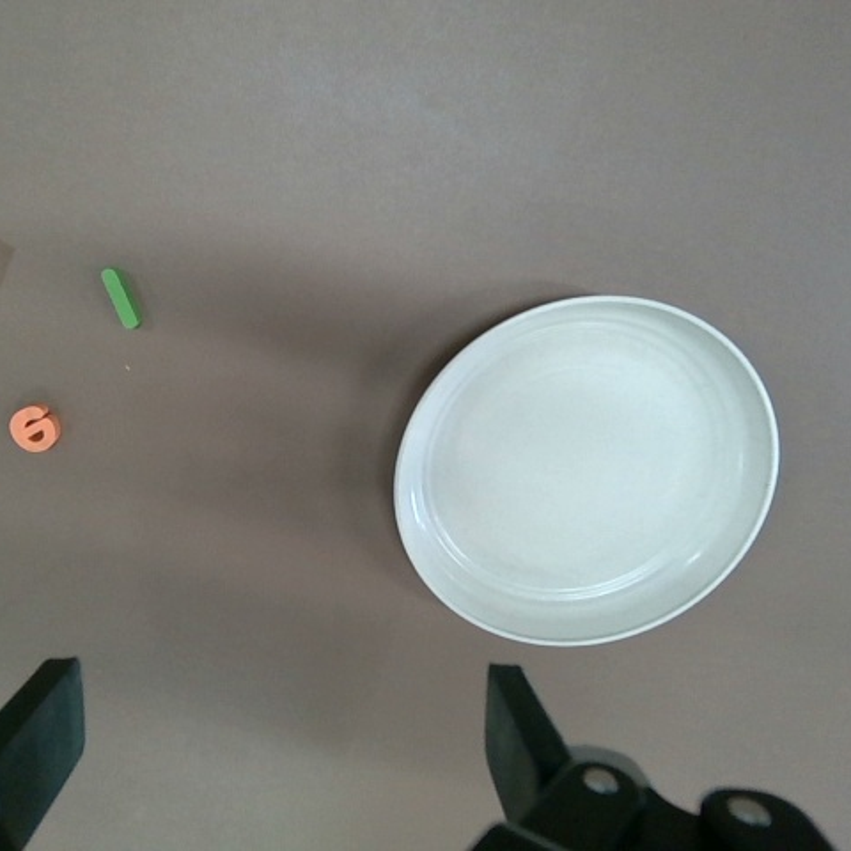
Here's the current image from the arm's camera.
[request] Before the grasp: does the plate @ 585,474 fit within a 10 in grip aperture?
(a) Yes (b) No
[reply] (a)
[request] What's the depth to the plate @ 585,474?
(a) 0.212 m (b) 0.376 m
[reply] (b)
